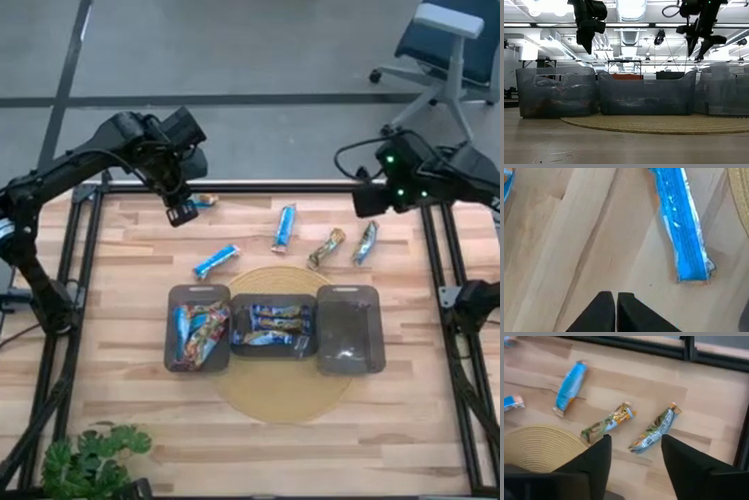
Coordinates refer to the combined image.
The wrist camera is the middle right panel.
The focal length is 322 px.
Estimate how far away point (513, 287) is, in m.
0.32
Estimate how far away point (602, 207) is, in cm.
31.0
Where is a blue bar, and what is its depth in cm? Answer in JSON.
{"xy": [681, 230], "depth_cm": 28.3}
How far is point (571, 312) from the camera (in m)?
0.32
